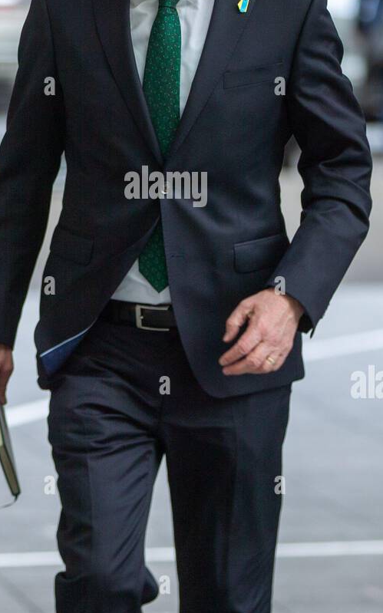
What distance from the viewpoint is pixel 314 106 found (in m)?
3.72

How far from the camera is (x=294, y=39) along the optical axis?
3.72m

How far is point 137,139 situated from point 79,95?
142 millimetres

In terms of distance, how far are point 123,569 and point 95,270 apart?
54 centimetres

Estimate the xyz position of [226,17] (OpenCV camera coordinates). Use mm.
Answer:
(64, -523, 3711)

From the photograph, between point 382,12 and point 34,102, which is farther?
point 382,12

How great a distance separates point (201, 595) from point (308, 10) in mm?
1099

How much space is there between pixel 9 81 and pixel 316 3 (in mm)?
12919

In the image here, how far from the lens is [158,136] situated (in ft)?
12.2

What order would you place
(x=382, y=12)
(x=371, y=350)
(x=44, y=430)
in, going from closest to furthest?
1. (x=44, y=430)
2. (x=371, y=350)
3. (x=382, y=12)

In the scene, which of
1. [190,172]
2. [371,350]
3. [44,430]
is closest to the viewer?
[190,172]

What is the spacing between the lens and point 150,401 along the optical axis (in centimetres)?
377

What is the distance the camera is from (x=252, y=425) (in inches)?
149

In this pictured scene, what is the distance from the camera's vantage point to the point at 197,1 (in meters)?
3.77

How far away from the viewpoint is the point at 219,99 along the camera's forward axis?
368 cm

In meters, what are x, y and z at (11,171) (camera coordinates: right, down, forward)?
(-0.34, -0.25, 3.86)

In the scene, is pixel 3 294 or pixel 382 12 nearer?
pixel 3 294

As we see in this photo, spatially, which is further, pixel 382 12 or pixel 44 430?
pixel 382 12

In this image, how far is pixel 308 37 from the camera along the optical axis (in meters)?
3.72

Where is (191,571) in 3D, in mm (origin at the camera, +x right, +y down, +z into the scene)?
(0, 493, 3863)

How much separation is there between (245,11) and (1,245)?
25.2 inches

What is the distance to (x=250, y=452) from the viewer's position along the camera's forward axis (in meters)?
3.79
